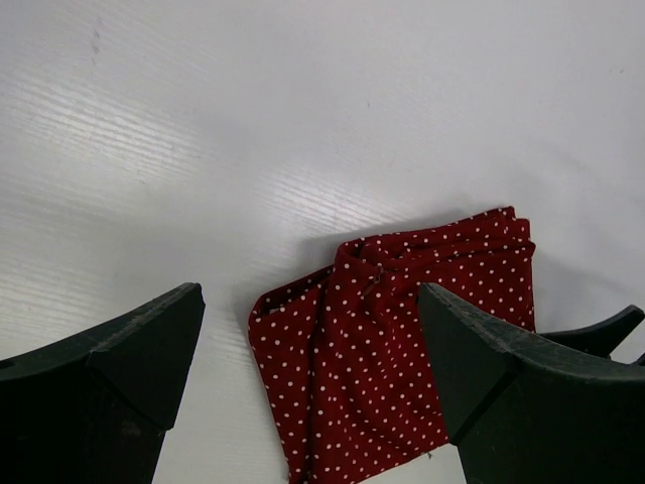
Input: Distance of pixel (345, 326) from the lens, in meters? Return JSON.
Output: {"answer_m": 0.287}
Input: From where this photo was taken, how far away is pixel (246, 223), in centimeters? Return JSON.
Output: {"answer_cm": 27.1}
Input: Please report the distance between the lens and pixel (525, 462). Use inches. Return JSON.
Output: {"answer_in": 3.0}
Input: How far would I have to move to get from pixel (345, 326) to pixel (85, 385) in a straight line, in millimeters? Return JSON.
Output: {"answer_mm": 220}
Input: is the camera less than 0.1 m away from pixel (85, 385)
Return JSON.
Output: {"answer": true}
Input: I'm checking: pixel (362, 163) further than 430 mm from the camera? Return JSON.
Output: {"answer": false}
